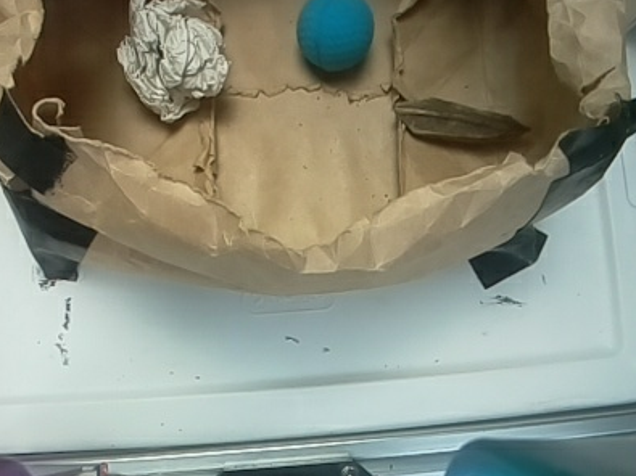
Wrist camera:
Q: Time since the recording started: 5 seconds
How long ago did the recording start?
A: The recording started 5 seconds ago.
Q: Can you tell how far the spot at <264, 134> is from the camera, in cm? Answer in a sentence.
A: Along the camera's viewing axis, the spot at <264, 134> is 30.4 cm out.
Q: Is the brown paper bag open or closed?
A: Open
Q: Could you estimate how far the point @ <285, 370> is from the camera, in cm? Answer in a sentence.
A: From where the picture was taken, the point @ <285, 370> is about 28.2 cm away.
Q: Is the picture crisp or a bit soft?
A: The picture is a bit soft, with fine details slightly blurred.
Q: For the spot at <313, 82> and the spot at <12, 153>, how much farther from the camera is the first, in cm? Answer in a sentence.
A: Seen from the camera, the spot at <313, 82> lies further off than the spot at <12, 153> by about 14.9 cm.
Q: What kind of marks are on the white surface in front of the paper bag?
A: Small dark smudges and specks
